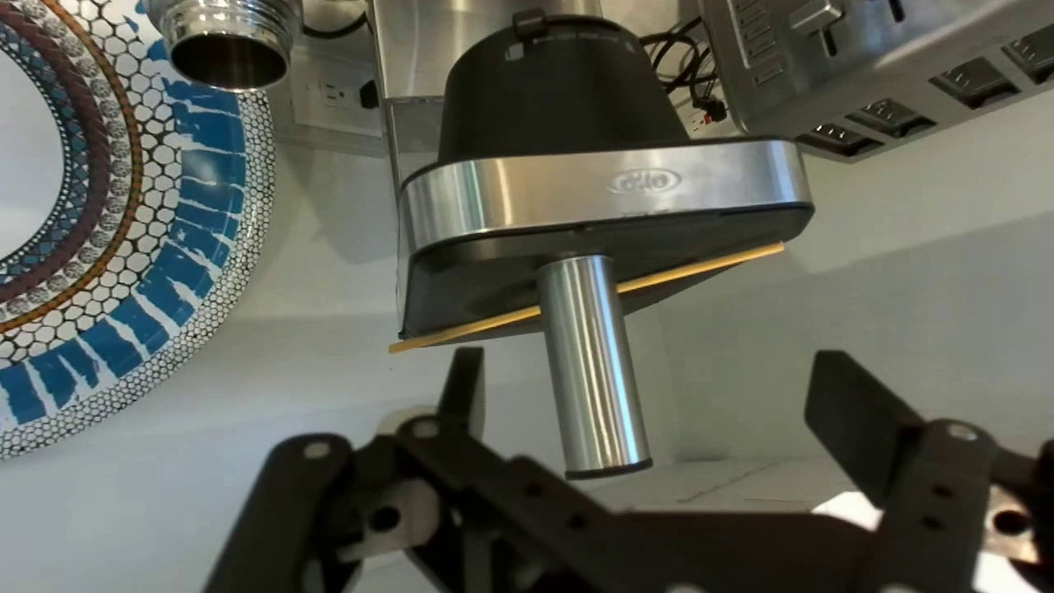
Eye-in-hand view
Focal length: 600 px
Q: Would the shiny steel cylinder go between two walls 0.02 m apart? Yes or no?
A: No.
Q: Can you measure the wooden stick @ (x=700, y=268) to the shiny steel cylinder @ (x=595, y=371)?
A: Approx. 0.083 m.
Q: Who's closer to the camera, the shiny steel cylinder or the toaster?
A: The shiny steel cylinder.
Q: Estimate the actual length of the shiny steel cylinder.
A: Approx. 0.080 m.
